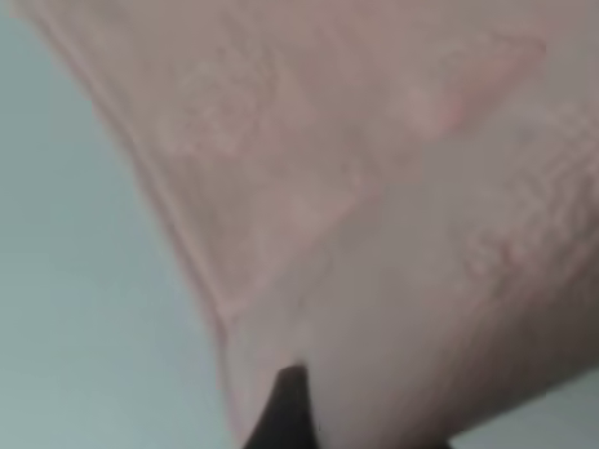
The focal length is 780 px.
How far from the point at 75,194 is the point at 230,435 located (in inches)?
2.99

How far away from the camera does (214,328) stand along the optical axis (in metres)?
0.204

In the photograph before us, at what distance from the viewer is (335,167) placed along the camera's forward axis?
0.658 ft

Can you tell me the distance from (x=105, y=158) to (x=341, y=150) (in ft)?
0.211

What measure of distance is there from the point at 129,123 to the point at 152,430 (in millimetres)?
81

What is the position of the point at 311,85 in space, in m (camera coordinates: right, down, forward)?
(0.003, -0.036, 0.204)

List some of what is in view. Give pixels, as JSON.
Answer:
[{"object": "pink towel", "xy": [376, 152]}]

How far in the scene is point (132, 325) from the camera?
8.17 inches

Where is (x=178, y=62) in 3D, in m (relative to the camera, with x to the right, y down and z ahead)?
(-0.033, -0.044, 0.212)

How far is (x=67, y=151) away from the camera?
0.214 metres

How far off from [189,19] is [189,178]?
0.044 m

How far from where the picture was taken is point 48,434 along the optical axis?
0.689ft

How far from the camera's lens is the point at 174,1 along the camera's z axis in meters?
0.214

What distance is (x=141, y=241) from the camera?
0.209 meters

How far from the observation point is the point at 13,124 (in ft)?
0.713
